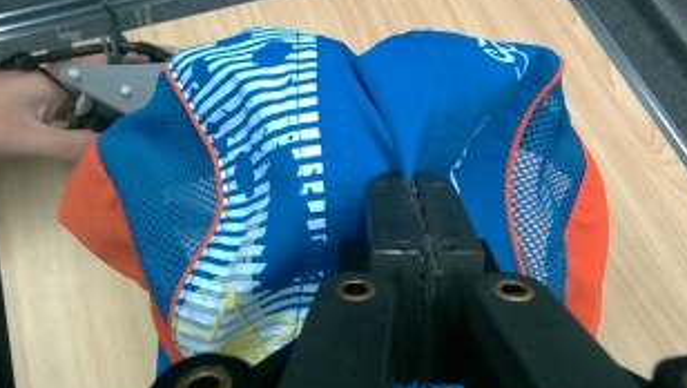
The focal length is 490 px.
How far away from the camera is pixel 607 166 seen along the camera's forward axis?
0.449 metres

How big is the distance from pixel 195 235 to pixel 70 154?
9.91 inches

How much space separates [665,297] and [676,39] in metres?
1.205

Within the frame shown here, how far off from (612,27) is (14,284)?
144.6 cm

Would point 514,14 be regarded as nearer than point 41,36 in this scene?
Yes

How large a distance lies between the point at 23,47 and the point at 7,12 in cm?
8.7

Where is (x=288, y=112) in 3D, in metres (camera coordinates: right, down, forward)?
(-0.013, -0.020, 0.117)

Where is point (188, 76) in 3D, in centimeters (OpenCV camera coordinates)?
(-4.2, -3.2, 13.2)

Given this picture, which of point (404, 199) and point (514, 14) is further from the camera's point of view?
point (514, 14)

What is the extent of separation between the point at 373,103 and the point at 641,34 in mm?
1475

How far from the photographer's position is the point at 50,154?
32.6 cm

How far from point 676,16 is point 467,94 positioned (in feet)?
5.089

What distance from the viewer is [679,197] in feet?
1.445

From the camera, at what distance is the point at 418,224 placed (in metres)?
0.089

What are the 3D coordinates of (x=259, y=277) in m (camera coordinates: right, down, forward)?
(-0.019, 0.019, 0.114)

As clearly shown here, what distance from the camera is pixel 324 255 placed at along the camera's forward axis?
0.374 ft

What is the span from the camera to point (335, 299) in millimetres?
69

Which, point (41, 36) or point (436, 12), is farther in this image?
point (41, 36)

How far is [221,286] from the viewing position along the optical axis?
11.6 cm

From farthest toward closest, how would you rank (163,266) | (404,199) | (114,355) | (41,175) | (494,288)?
(41,175) → (114,355) → (163,266) → (404,199) → (494,288)

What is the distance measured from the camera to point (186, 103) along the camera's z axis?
131 mm

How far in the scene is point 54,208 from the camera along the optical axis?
406 mm

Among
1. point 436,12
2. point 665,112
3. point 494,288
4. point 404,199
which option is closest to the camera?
point 494,288
